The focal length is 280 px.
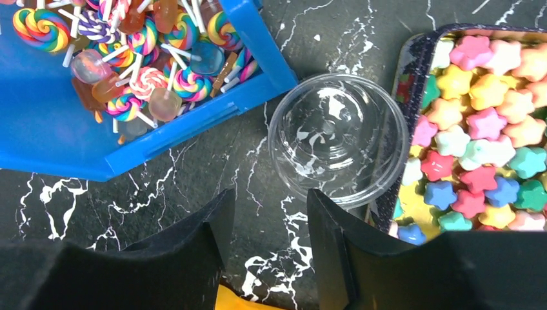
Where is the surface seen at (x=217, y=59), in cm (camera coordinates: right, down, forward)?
(-3.7, -6.4, 18.3)

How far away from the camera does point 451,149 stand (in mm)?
199

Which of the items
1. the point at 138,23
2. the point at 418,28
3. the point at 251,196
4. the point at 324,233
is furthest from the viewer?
the point at 251,196

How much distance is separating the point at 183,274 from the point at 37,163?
13.7cm

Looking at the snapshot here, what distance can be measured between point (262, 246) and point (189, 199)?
81mm

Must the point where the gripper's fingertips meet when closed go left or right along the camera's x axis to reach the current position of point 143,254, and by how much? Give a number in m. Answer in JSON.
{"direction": "left", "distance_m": 0.026}

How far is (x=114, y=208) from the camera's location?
0.27m

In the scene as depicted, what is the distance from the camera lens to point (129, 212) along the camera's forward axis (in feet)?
0.88

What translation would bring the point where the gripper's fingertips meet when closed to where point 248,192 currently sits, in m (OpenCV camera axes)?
(-0.021, 0.012, 0.100)

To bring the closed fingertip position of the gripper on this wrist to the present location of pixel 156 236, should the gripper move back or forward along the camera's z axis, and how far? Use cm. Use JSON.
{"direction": "back", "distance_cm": 6.4}

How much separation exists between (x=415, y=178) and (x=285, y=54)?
0.14 metres

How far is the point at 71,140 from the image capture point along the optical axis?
171 millimetres

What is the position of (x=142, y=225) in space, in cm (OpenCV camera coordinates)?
(-12.8, 6.6, 27.2)

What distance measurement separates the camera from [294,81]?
15.6cm

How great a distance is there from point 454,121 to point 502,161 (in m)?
0.05

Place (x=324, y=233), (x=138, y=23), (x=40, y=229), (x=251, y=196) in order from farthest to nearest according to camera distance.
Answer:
(x=40, y=229)
(x=251, y=196)
(x=138, y=23)
(x=324, y=233)

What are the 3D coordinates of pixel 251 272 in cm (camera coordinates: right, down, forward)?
(-2.2, 11.4, 27.6)

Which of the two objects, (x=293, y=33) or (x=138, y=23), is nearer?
(x=138, y=23)

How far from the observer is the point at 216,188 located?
25.1 cm

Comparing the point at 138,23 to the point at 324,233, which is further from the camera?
the point at 138,23

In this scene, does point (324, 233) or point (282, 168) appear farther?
point (282, 168)

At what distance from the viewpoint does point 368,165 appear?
0.23 metres

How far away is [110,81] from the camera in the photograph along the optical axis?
191 millimetres

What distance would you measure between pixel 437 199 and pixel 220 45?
193 mm

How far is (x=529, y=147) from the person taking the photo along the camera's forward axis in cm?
20.3

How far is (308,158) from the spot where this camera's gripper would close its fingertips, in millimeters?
91

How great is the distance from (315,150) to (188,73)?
0.372 feet
